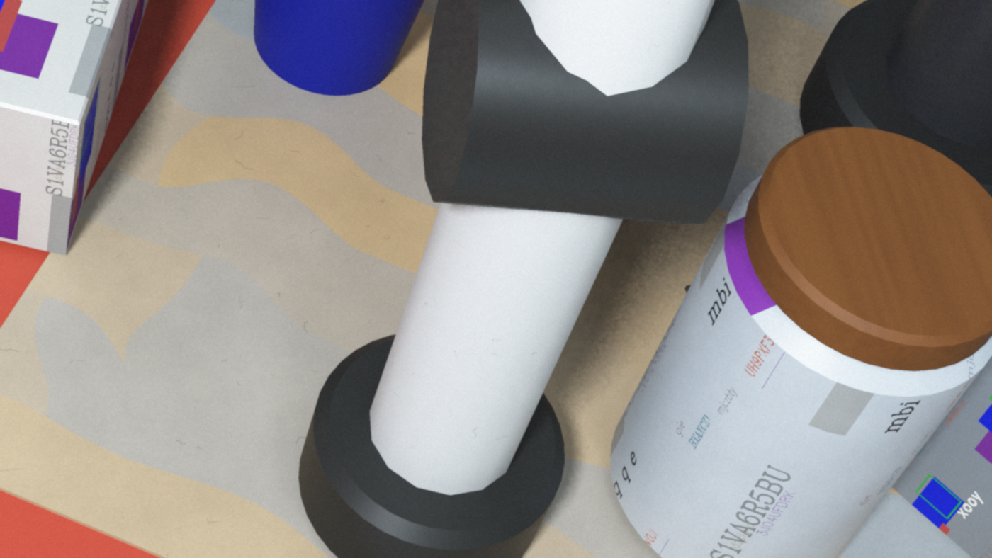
Q: If I drew a straight line from the surface at column 844, row 129 to the jar near column 810, row 351, how long would it be? Report lengths in centimetres. Number only.
A: 7
Q: If I drew a straight line from the surface at column 818, row 362 to the surface at column 857, row 0, how long would it be? Report lengths in centimetres. Number only.
A: 31
Q: Distance between the surface at column 527, row 294 and the surface at column 603, row 218 please
Report lengths in centimetres. Number only.
A: 3
Q: How much extra depth does the surface at column 844, row 129 have over the surface at column 603, row 218? Report lengths in centimetres. Number only.
A: 7
